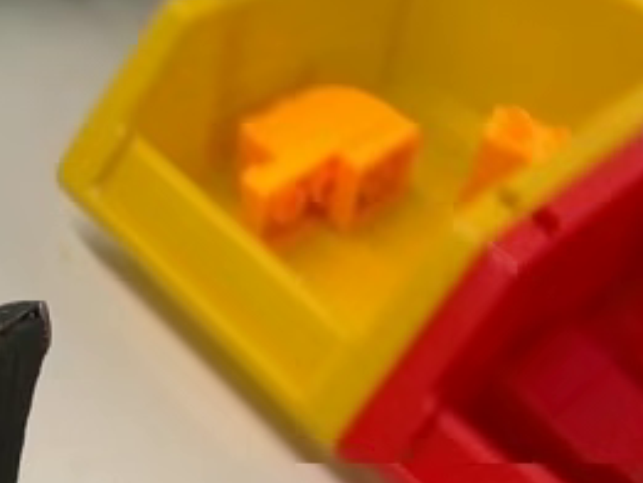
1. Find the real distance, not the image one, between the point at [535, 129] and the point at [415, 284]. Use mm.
Somewhere around 90 millimetres.
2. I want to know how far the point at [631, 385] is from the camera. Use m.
0.259 metres from the camera.
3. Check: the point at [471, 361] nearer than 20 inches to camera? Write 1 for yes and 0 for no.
1
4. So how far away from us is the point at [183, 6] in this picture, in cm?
I'd say 27.3 centimetres.
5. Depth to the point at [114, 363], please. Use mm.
The point at [114, 363] sits about 280 millimetres away.
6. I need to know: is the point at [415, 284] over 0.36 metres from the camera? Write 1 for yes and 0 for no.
0
